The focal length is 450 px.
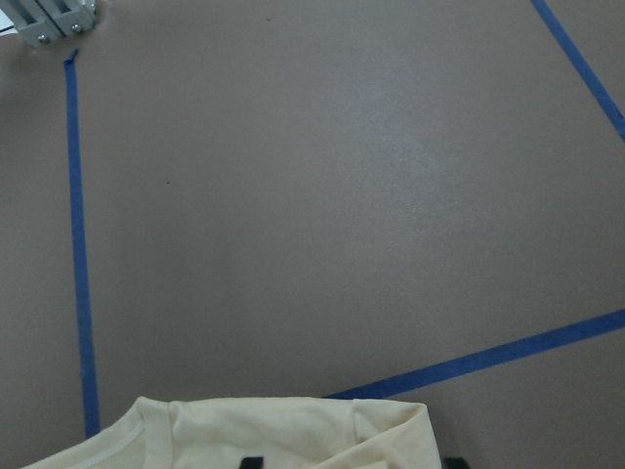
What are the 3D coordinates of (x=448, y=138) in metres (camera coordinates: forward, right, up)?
(0.328, 0.098, 0.069)

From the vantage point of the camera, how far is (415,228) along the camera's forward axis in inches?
12.01

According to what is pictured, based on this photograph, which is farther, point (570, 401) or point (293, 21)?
point (293, 21)

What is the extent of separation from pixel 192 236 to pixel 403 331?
6.35 inches

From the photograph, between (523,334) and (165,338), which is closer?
(523,334)

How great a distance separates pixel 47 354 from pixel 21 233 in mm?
103

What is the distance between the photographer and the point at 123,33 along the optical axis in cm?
41.8

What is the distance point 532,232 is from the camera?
11.52 inches

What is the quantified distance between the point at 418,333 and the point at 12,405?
0.27m

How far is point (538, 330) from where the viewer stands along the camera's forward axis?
0.27 metres

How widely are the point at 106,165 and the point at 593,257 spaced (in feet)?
1.17

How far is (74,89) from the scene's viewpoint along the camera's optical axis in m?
0.40

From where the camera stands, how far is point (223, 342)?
0.29 metres

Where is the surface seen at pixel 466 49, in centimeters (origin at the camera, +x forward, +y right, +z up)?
(35.7, 12.1, 14.5)

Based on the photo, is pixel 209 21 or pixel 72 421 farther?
pixel 209 21

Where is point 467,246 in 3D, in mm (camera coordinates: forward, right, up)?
(295, 100, -9)

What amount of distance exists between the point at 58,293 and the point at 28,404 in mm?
74

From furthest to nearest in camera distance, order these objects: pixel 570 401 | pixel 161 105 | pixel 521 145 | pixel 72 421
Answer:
pixel 161 105 → pixel 521 145 → pixel 72 421 → pixel 570 401

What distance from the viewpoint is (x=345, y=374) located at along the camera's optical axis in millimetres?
275

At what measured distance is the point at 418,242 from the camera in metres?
0.30

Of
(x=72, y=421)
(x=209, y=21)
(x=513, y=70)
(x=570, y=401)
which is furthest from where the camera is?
(x=209, y=21)

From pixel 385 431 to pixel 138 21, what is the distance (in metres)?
0.41

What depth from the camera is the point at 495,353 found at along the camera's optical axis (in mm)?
268
